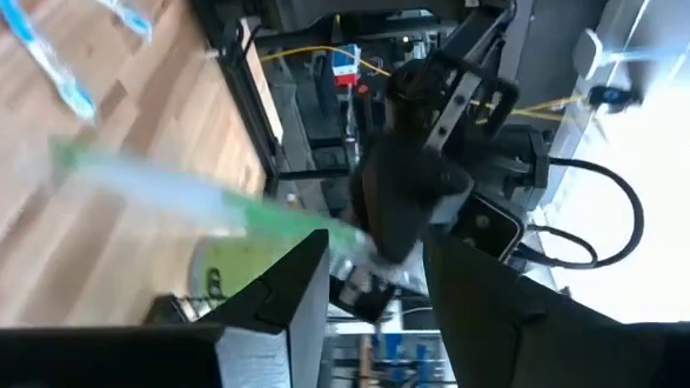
Distance from the fingertips to the blue-and-white toothbrush @ (73,93): 33.2 cm.
